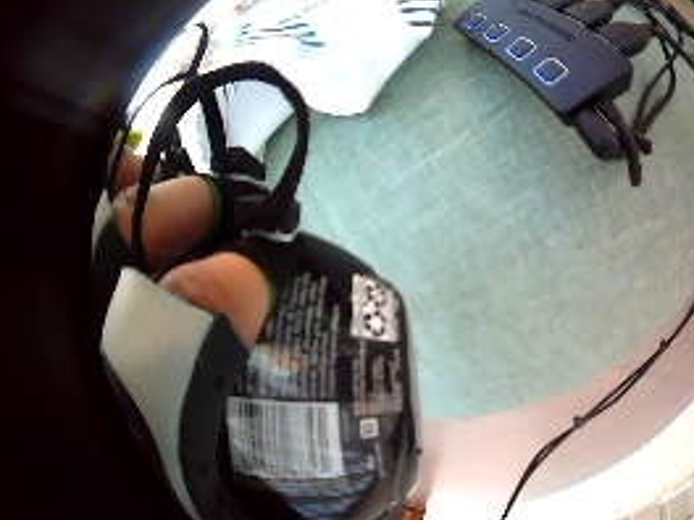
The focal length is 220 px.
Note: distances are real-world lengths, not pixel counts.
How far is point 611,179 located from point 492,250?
0.265 feet

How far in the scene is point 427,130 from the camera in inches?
4.05

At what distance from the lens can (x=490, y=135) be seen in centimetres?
8.0

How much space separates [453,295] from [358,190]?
0.096 metres

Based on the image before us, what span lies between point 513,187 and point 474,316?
0.278ft

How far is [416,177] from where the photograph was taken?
11.6 centimetres

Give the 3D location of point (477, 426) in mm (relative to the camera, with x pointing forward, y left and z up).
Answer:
(153, -114, -182)

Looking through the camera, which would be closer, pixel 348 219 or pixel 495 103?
pixel 495 103

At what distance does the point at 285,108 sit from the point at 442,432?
0.369 meters

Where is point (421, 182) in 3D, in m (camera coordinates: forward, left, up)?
(0.115, -0.041, 0.046)

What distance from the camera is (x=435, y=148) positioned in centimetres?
10.3

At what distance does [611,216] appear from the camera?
4.5 centimetres

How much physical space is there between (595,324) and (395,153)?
0.169m

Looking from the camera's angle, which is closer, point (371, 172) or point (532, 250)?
point (532, 250)

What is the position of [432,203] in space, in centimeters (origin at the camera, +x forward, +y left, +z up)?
(11.5, -4.8, 3.3)

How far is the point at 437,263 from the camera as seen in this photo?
4.89 inches

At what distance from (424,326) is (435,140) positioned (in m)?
0.128

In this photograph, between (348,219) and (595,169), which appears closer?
(595,169)

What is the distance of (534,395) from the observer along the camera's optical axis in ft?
0.330

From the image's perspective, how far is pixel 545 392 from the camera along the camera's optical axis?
0.094 m

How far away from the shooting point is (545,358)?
0.090 m
